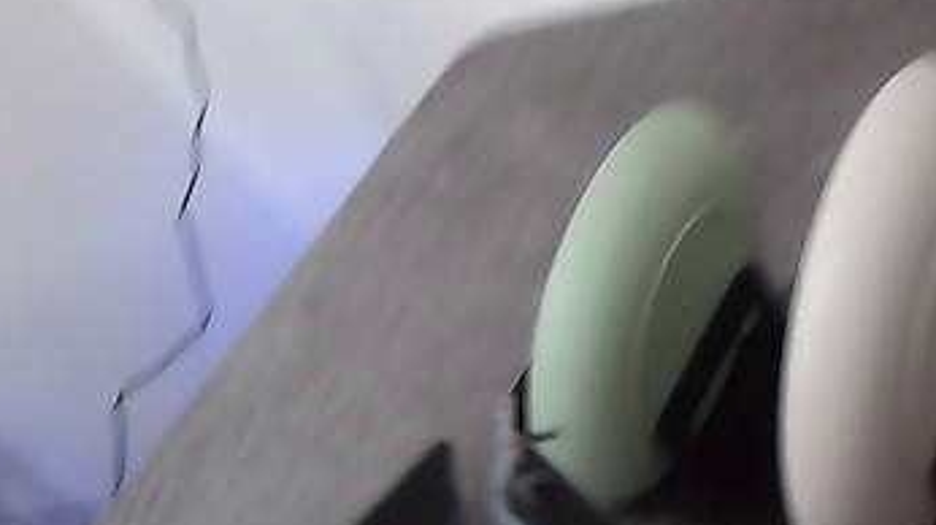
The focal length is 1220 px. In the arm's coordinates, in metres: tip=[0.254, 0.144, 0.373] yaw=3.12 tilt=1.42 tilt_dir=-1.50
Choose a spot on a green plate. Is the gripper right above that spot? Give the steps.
Green plate: pixel (642, 304)
Going straight down, the gripper lands: below the picture
Gap right in the picture ≈ -0.043 m
Gap up in the picture ≈ 0.316 m
Picture right, in the arm's axes = (cos(yaw), sin(yaw)) = (cos(3.12), sin(3.12)) = (-1.000, 0.022)
Picture up, in the arm's axes = (-sin(yaw), cos(yaw)) = (-0.022, -1.000)
Move = gap right * picture right + gap up * picture up = -0.043 * (-1.000, 0.022) + 0.316 * (-0.022, -1.000) = (0.036, -0.317) m
New position = tip + move = (0.254, 0.144) + (0.036, -0.317) = (0.290, -0.173) m
Length of the move = sqrt(0.036^2 + (-0.317)^2) = 0.319 m
Lined up (within 0.02 m)? 0.319 >= 0.02, so no
